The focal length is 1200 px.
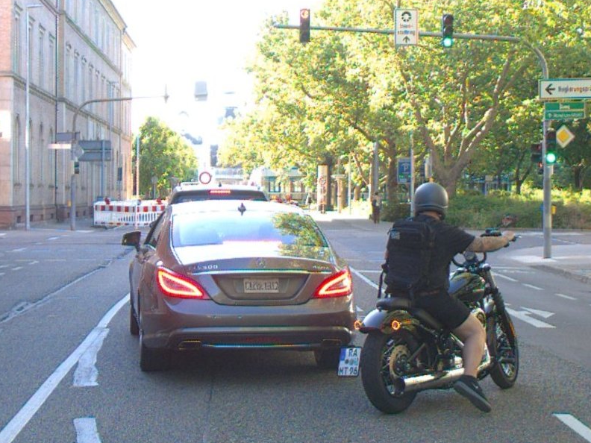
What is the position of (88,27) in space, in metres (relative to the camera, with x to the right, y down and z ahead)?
(-12.23, -10.91, 70.49)

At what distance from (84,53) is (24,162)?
1875 cm

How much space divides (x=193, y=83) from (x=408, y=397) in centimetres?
4392

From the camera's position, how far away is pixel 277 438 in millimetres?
7650

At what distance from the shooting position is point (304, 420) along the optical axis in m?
8.20

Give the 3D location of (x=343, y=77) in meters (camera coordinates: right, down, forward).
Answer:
(2.76, -7.90, 69.65)

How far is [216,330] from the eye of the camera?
31.2 feet

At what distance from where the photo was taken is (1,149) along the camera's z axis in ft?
156

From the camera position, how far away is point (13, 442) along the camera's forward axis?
24.6ft

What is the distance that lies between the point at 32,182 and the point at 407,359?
46.4 metres

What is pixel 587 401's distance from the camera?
9.20 meters

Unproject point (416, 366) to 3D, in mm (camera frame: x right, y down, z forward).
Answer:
(867, 995, 8724)

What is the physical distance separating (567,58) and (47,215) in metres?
24.7

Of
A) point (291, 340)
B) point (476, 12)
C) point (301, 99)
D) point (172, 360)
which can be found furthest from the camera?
point (301, 99)

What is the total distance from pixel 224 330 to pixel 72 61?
5584 centimetres

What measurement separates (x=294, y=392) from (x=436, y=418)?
1317 mm

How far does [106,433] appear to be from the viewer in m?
7.66

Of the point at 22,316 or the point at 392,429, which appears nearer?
the point at 392,429

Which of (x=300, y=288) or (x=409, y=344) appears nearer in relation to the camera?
(x=409, y=344)

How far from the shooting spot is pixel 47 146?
186 feet

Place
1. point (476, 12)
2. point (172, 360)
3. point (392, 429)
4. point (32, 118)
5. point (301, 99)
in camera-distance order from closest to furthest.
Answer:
point (392, 429), point (172, 360), point (476, 12), point (32, 118), point (301, 99)

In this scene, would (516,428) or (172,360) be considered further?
(172,360)

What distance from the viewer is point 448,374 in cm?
903
